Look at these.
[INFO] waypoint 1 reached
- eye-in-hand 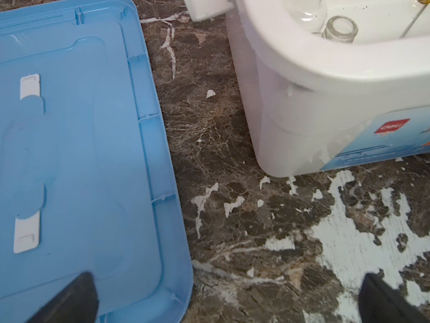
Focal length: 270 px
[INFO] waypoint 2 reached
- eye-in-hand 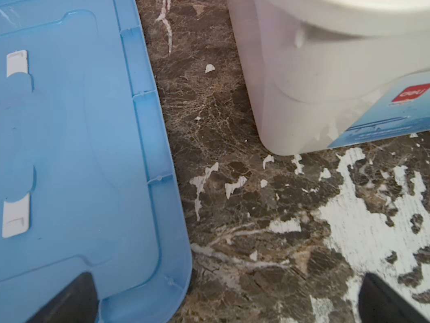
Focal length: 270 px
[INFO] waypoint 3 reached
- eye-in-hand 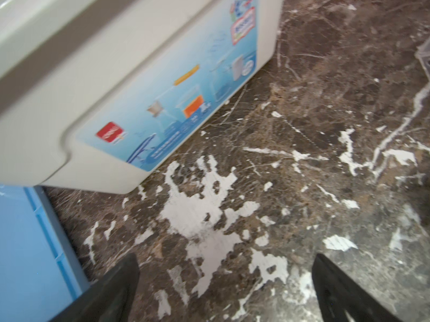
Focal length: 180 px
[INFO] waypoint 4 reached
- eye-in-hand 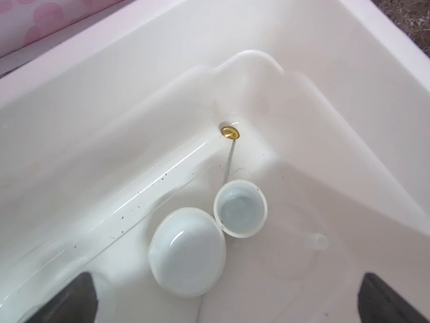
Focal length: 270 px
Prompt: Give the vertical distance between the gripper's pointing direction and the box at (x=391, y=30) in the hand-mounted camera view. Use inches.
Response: Up 2.8 inches.

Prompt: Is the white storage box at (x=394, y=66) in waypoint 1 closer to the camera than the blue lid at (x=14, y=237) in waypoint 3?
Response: Yes.

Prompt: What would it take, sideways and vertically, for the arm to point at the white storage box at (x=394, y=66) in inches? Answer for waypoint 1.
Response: Right 2.0 inches; up 2.7 inches.

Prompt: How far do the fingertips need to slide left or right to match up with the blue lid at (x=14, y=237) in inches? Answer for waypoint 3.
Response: Left 10.8 inches.

